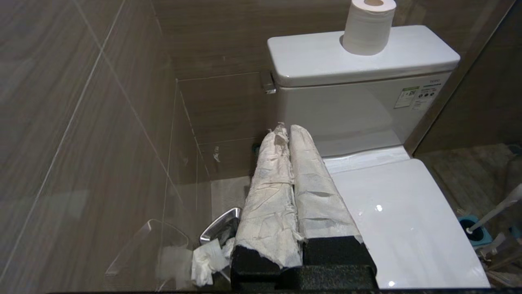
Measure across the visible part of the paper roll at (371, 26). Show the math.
Physical span ≈ 9.2 cm
Endpoints: (346, 20), (389, 31)
Apparent span = sqrt((389 - 346)^2 + (31 - 20)^2) = 44 px
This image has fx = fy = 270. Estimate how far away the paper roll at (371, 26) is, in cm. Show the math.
Depth = focal length * physical span / apparent span = 270 * 9.2 / 44 = 56.5 cm
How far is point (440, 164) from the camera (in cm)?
123.3
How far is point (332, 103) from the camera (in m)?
0.620
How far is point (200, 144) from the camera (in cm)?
105.9
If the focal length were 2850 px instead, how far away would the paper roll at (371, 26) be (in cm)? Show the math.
Depth = focal length * physical span / apparent span = 2850 * 9.2 / 44 = 595.9 cm
